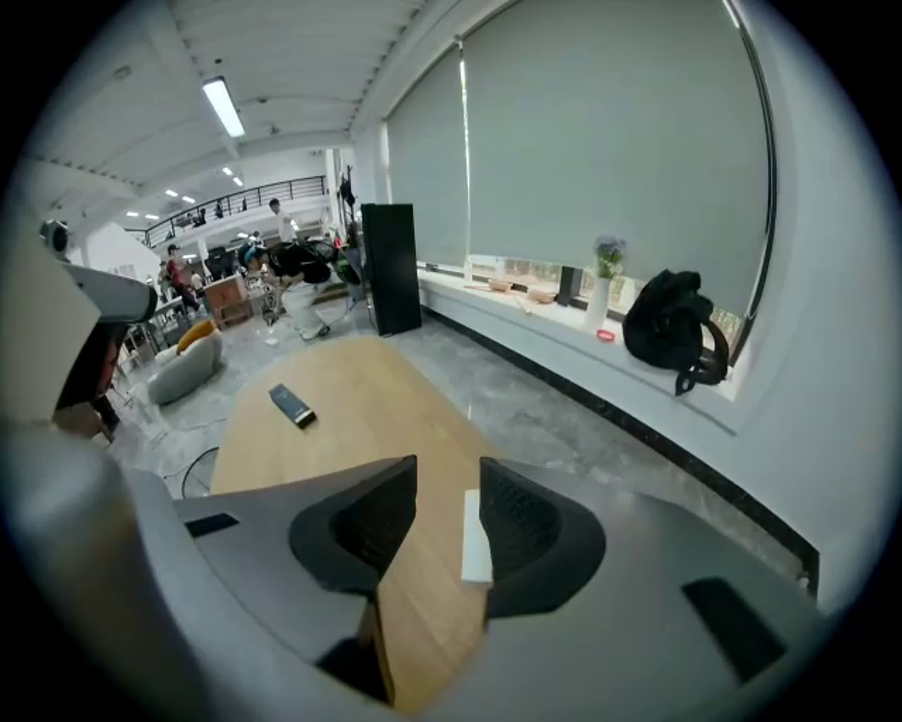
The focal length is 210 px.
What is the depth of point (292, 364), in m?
0.567
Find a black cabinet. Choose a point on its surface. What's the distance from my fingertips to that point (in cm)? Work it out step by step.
Where the fingertips would meet: at (439, 457), depth ≈ 10.7 cm
Black cabinet: at (391, 268), depth ≈ 152.2 cm
Forward = object depth - fingertip depth = 152.2 - 10.7 = 141.5 cm
Right of the fingertips ≈ -46.6 cm
Down from the fingertips ≈ -73.1 cm
Total distance = √(forward² + right² + down²) = √(141.5² + (-46.6)² + (-73.1)²) = 165.9 cm
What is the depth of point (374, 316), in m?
1.706
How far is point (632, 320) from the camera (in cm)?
64.3
